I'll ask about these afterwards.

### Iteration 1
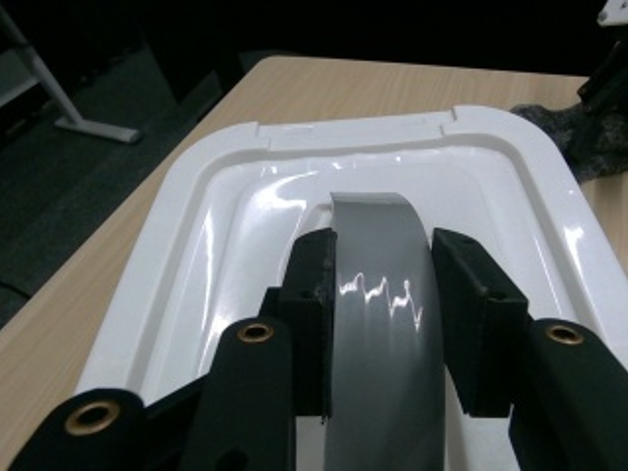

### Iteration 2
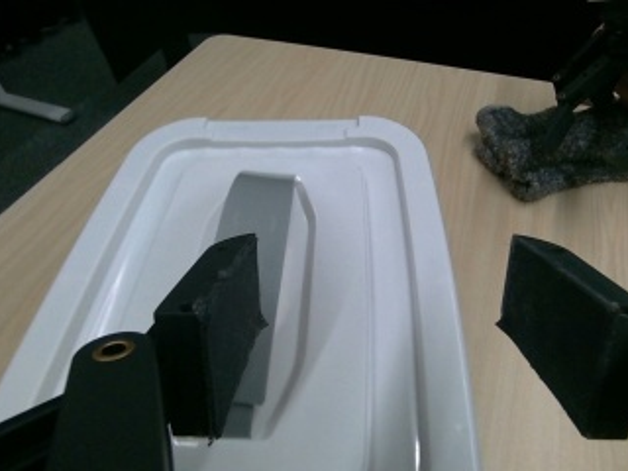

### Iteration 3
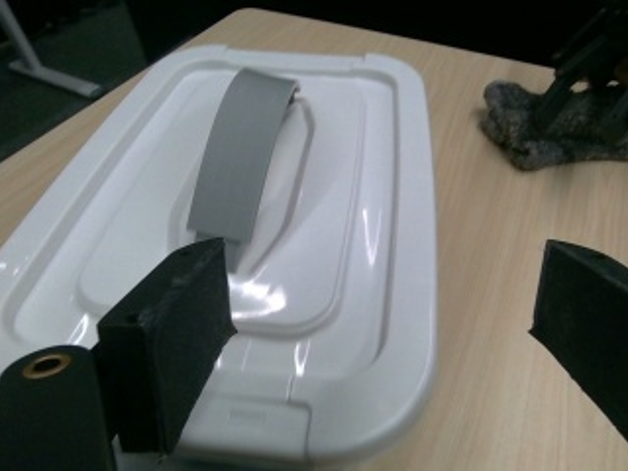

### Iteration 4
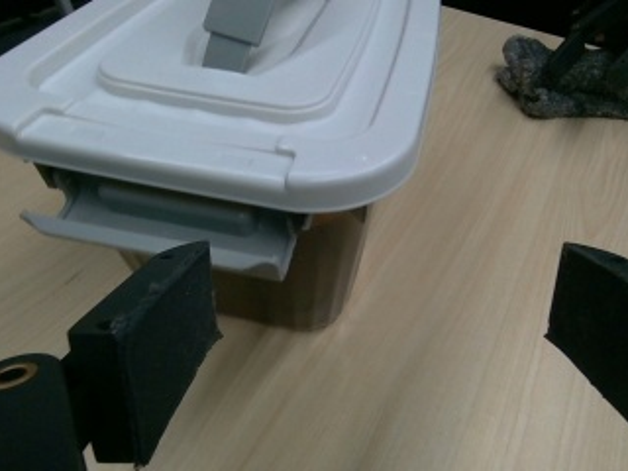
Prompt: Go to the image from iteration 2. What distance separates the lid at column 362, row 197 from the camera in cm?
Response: 21.7

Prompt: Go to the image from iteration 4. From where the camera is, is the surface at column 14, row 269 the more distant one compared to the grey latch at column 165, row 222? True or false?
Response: true

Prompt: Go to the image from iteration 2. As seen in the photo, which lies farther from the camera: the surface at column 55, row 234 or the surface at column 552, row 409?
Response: surface at column 55, row 234

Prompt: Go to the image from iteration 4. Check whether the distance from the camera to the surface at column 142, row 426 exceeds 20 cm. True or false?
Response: false

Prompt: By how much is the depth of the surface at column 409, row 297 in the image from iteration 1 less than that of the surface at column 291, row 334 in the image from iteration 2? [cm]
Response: 8.0

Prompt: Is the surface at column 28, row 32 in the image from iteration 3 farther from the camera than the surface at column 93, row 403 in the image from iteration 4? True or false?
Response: true

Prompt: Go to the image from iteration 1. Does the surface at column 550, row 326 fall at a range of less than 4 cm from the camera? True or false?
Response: false

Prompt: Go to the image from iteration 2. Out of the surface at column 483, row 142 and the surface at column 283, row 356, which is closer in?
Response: surface at column 283, row 356

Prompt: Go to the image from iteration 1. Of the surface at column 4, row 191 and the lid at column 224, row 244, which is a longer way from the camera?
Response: surface at column 4, row 191

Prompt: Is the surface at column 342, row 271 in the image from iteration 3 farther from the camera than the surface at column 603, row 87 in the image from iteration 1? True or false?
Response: false

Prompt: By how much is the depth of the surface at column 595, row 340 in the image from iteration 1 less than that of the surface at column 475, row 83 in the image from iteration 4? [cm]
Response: 37.6

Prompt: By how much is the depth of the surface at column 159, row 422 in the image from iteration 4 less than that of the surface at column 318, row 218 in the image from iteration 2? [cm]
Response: 13.3

